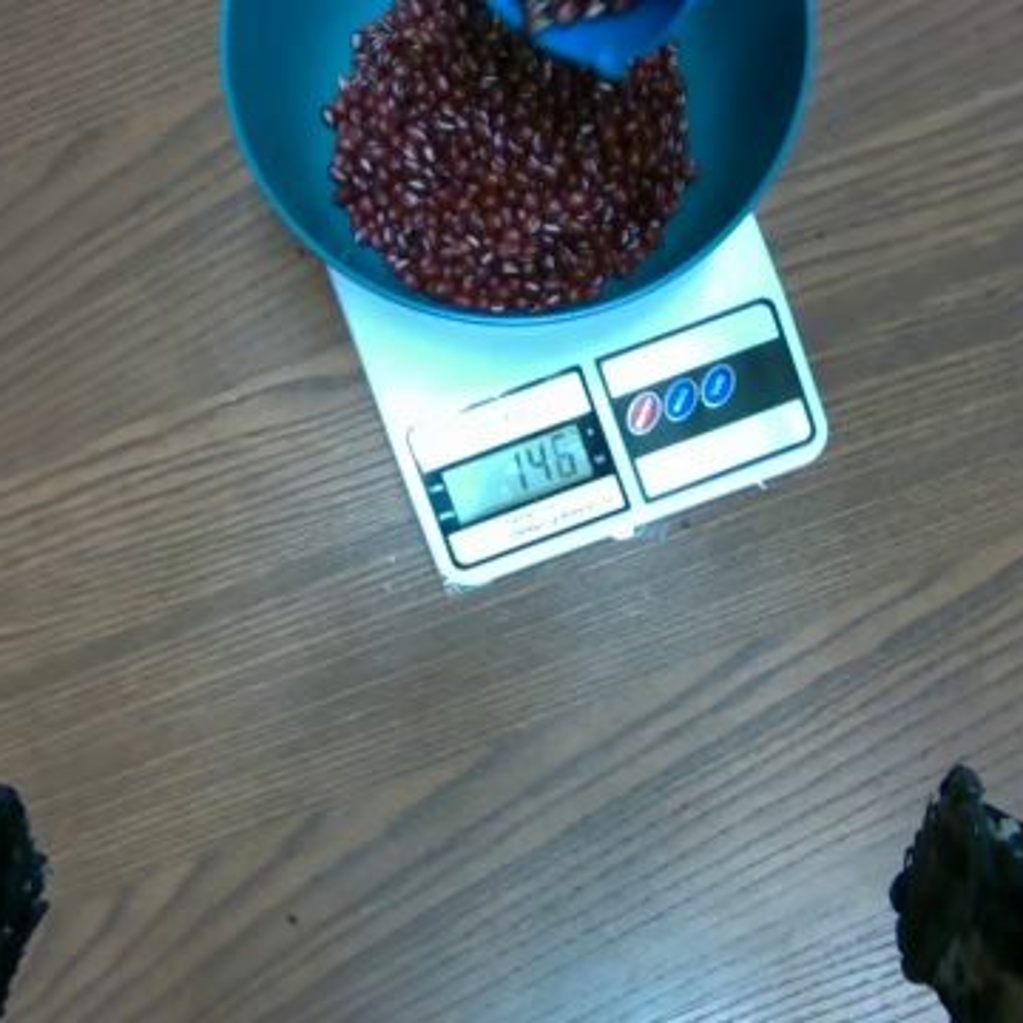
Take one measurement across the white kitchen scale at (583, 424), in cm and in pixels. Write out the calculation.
True span ~ 15.1 cm
Edges: (390, 435), (784, 304)
Span in the image = sqrt((784 - 390)**2 + (435 - 304)**2) = 415 px
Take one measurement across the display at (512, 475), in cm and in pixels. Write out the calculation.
True span ~ 5.2 cm
Edges: (451, 499), (584, 448)
Span in the image = sqrt((584 - 451)**2 + (499 - 448)**2) = 142 px
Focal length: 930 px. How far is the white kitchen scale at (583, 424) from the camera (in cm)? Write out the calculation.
Distance = focal length * true span / span in the image = 930 * 15.1 / 415 = 33.8 cm
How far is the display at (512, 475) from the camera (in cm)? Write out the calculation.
Distance = focal length * true span / span in the image = 930 * 5.2 / 142 = 34.1 cm
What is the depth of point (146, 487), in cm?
35.9
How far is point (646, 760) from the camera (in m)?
0.351
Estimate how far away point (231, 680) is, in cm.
35.5
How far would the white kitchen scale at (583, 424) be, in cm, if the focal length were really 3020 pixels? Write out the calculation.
Distance = focal length * true span / span in the image = 3020 * 15.1 / 415 = 109.9 cm
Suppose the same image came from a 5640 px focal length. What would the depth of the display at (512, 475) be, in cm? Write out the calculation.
Distance = focal length * true span / span in the image = 5640 * 5.2 / 142 = 206.5 cm
